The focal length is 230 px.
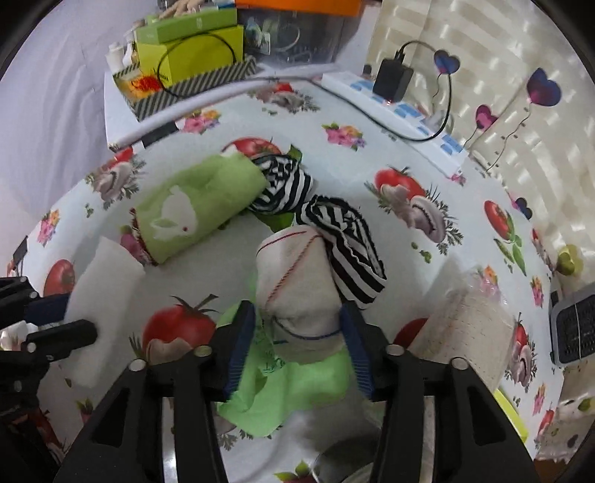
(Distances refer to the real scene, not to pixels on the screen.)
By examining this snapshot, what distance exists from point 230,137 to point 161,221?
0.139m

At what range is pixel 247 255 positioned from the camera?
0.173m

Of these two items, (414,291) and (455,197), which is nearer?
(414,291)

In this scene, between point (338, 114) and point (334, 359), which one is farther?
point (338, 114)

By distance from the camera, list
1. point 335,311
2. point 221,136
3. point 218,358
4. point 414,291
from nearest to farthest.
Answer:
point 218,358 → point 335,311 → point 414,291 → point 221,136

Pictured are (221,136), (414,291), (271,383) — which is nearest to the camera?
(271,383)

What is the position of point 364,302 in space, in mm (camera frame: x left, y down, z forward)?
(-44, 34, 140)

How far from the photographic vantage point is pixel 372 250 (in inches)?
6.24

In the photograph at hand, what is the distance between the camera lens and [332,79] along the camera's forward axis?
29.0 cm

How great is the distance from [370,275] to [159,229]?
147 mm

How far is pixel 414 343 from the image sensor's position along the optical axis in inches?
5.19

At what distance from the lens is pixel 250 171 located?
161 millimetres

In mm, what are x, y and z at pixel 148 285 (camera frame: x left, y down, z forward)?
(117, 29, 153)

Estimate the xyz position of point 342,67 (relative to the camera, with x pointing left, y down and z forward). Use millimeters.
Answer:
(-108, -422, 398)

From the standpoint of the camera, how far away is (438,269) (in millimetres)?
187

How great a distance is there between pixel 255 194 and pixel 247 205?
0.034 feet

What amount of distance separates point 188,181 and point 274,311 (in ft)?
0.397

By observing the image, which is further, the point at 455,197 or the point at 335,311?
the point at 455,197

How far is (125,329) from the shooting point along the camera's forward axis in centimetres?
13.5

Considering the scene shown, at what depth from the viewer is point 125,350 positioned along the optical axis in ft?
0.418

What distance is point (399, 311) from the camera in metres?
0.166

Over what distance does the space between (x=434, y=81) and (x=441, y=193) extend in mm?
231

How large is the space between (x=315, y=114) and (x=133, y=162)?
0.239m
